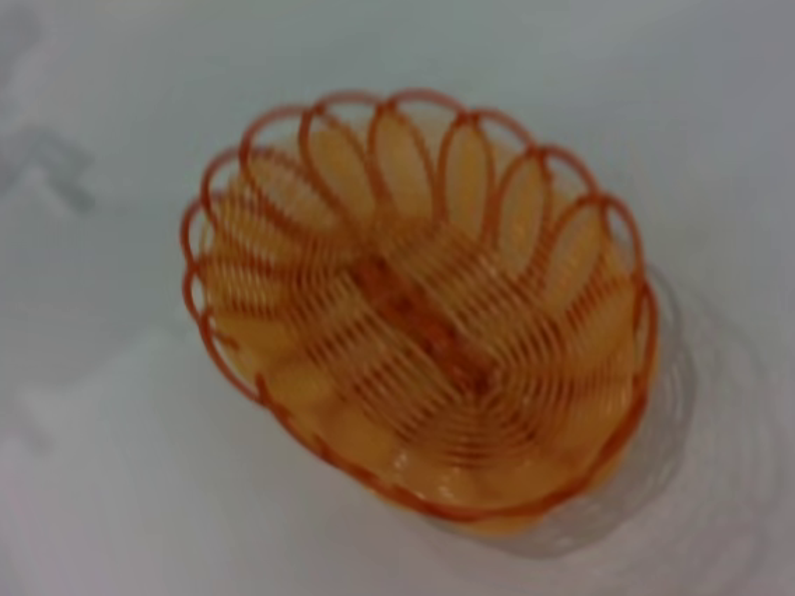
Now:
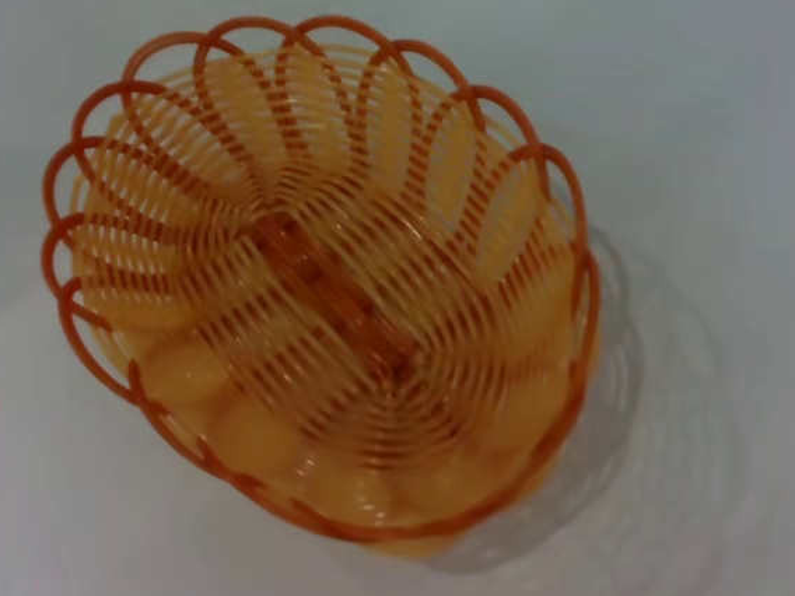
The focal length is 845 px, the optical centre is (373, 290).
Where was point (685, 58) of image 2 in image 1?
[727, 116]
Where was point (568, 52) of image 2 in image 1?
[623, 112]
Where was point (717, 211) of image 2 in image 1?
[759, 250]
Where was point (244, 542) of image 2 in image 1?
[348, 530]
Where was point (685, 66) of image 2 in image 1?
[728, 124]
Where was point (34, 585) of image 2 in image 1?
[168, 566]
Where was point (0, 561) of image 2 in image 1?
[138, 546]
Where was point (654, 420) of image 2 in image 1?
[706, 429]
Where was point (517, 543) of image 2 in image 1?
[587, 533]
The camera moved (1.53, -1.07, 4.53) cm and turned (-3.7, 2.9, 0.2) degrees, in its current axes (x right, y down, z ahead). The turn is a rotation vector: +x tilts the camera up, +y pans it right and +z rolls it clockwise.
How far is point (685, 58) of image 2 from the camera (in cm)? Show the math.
In image 1: (727, 116)
Lens distortion: small
Without the rotation = (727, 116) rotated by (3.7, -2.9, -0.2) degrees = (682, 61)
Parallax in x = 682 - 685 = -3 px, too small to triangulate
Estimated depth: about 32.1 cm
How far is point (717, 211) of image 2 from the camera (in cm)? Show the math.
In image 1: (759, 250)
Lens distortion: small
Without the rotation = (759, 250) rotated by (3.7, -2.9, -0.2) degrees = (710, 195)
Parallax in y = 195 - 211 = -16 px
Pixels from centre = 195 - 290 = -95 px
Depth = (focal length * move down - pixels from centre * move ahead) / parallax = (845 * (-1.07) - (-95) * 4.53) / (-16) = (-904.15 - (-430.35)) / (-16) = -473.8 / (-16) = 29.6 cm
